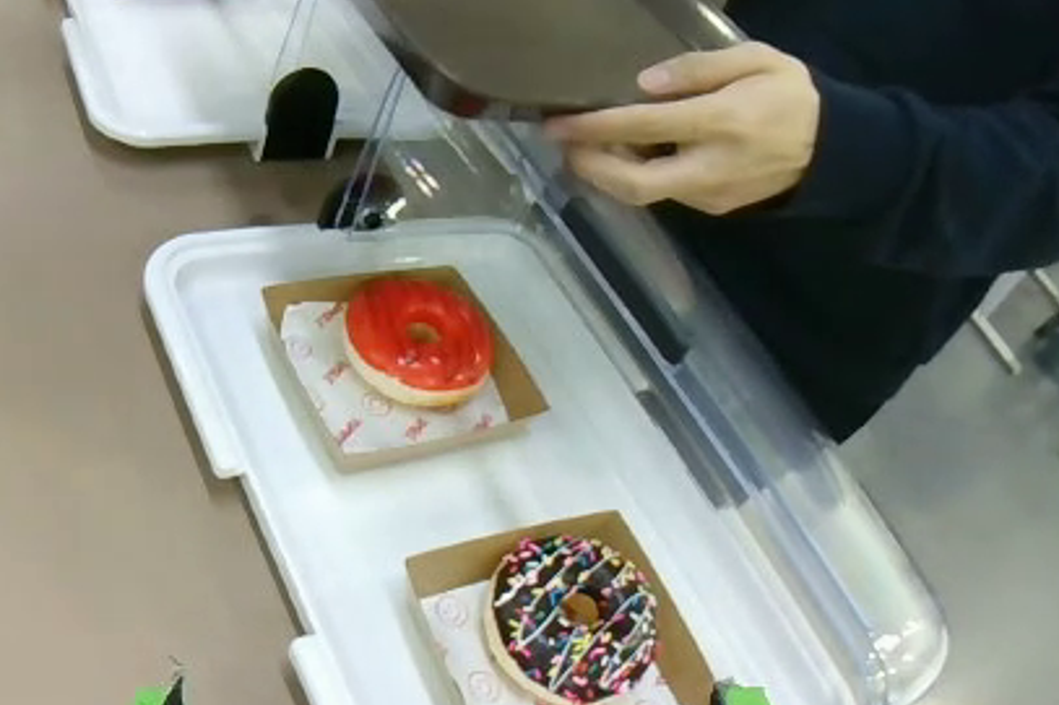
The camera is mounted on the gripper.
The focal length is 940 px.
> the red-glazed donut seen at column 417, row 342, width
9.1 cm
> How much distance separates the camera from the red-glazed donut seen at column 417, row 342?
56.8 cm
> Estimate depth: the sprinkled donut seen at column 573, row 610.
47.4 cm
